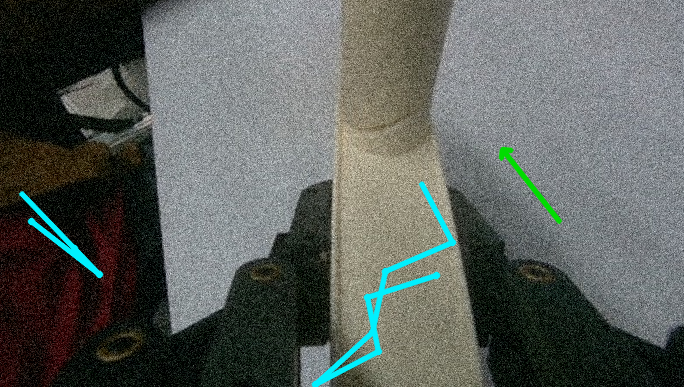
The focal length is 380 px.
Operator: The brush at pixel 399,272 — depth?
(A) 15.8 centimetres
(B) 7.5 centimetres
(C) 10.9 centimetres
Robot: B
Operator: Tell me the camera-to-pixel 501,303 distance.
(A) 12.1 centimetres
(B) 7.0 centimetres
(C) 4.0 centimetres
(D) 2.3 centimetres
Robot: B
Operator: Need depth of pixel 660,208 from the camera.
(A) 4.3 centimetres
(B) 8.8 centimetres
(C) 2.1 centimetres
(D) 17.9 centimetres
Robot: D
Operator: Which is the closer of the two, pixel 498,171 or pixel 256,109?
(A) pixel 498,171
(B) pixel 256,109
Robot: A
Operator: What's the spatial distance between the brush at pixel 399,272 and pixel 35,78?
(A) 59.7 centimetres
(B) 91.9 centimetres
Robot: A
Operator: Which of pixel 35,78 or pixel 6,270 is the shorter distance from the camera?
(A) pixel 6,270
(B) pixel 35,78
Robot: A
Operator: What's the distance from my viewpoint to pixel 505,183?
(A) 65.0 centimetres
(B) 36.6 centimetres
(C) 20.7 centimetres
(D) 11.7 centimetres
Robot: C
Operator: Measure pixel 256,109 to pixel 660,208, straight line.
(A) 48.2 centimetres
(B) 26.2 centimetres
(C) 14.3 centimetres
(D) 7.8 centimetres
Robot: B
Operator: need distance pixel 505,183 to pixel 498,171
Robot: 0.9 centimetres
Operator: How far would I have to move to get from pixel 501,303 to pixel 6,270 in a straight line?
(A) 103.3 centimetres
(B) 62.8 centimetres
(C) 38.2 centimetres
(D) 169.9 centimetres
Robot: C
